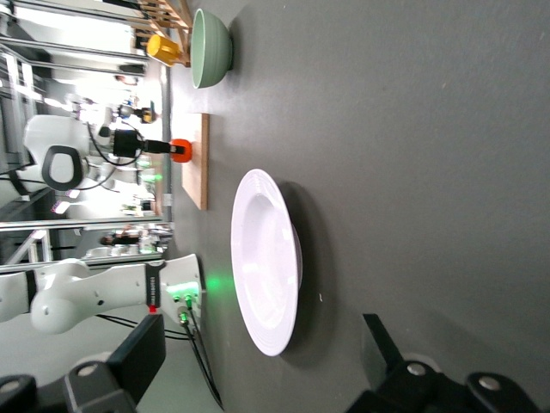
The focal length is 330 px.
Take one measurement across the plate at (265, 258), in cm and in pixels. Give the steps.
Physical size: about 20.7 cm
Edges: (254, 170), (279, 354)
Apparent size = sqrt((279 - 254)^2 + (354 - 170)^2) = 186 px
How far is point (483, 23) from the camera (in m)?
0.17
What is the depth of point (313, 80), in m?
0.34
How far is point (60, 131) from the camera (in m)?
0.65
